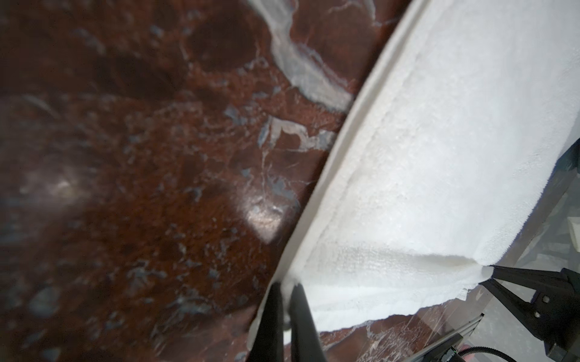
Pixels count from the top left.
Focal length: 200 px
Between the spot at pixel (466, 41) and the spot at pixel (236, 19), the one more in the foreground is the spot at pixel (236, 19).
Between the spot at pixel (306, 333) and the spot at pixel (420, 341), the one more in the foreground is the spot at pixel (306, 333).
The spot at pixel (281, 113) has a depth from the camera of 6.7 centimeters.
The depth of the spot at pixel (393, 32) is 7.5 centimeters.
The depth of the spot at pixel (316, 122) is 7.5 centimeters.
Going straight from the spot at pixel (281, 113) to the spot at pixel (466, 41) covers 8.6 centimeters.
